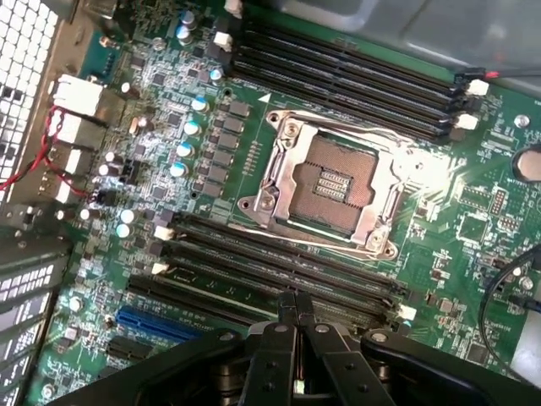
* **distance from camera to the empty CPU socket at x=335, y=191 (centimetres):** 20.4
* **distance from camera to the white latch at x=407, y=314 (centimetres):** 18.9
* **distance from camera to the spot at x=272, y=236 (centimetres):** 19.6
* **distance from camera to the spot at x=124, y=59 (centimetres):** 20.4
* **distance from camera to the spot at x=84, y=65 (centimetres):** 19.2
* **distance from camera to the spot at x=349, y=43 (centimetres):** 20.2
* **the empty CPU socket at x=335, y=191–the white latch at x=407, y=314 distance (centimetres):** 8.2
